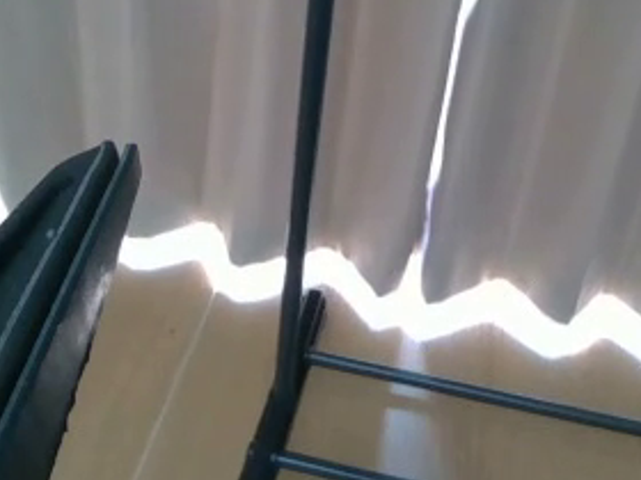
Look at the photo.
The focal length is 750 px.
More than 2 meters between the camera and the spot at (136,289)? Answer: no
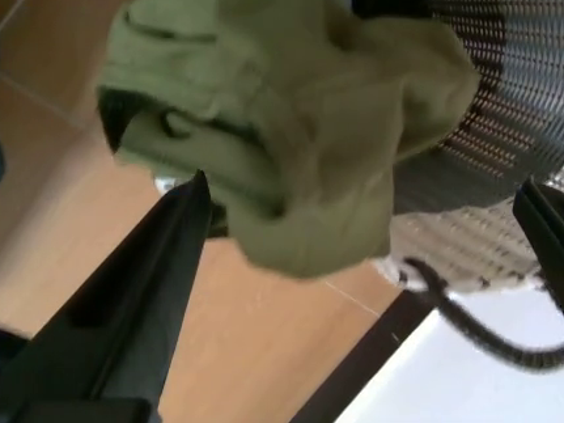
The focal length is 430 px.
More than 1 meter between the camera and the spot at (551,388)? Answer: no
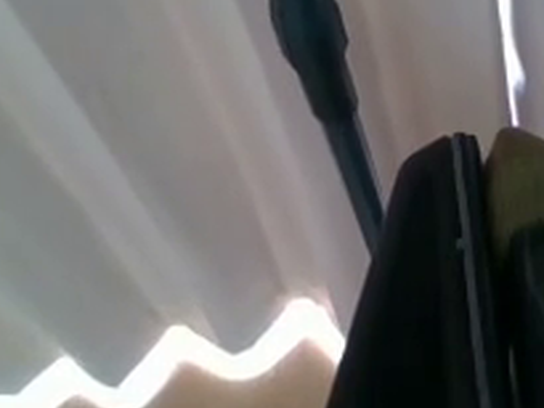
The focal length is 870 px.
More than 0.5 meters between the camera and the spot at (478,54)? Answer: yes
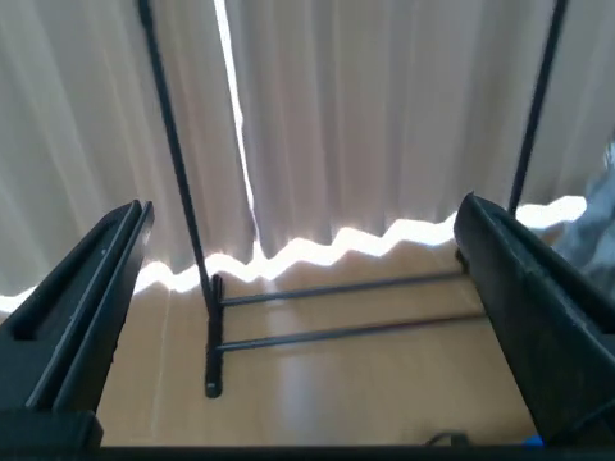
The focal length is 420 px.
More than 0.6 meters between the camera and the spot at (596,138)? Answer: yes
